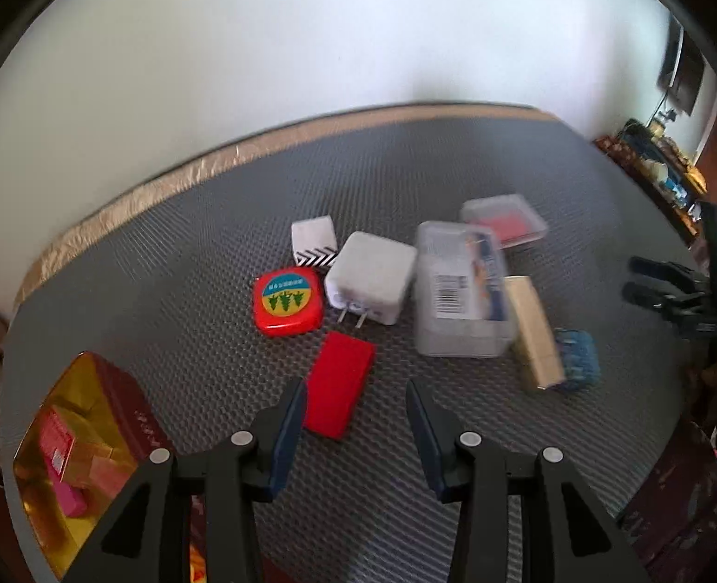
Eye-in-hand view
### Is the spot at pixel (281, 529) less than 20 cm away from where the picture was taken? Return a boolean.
true

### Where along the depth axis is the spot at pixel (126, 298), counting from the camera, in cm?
approximately 20.8 cm

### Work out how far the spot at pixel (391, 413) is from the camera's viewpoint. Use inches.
approximately 6.3 in

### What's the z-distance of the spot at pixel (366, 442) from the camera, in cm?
approximately 15.0 cm

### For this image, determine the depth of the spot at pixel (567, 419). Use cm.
approximately 14.7 cm

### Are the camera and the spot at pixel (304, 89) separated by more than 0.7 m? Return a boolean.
false

